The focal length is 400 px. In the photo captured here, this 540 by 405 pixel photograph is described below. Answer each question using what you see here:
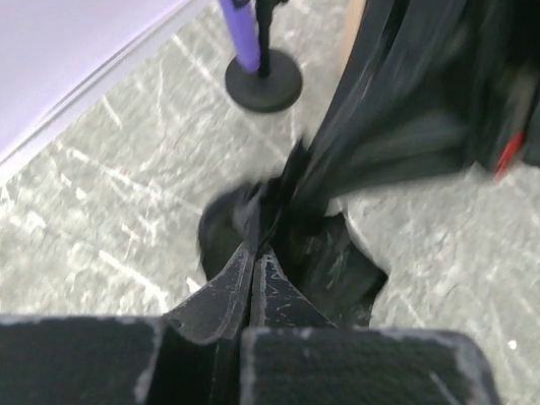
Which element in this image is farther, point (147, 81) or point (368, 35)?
point (147, 81)

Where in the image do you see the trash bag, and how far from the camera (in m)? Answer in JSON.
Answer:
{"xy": [398, 111], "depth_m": 0.153}

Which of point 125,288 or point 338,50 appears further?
point 338,50

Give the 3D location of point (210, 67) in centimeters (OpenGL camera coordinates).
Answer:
(-9.1, 20.5, -60.5)

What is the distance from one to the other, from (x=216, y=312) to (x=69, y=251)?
474mm

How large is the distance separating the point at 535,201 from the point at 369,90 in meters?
0.507

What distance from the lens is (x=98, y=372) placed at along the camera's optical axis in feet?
0.104

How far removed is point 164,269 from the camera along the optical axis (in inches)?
19.15

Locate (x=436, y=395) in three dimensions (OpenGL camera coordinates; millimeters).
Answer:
(13, -15, -30)

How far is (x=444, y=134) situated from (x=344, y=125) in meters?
0.043

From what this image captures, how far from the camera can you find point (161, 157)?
545 millimetres

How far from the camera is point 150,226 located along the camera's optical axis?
19.95 inches

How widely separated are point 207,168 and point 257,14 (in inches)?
7.94

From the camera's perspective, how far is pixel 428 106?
6.10 inches

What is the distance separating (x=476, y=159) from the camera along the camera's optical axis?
6.53 inches

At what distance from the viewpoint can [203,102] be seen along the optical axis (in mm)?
581

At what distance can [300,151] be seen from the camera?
17.4 centimetres

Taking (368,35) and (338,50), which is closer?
(368,35)
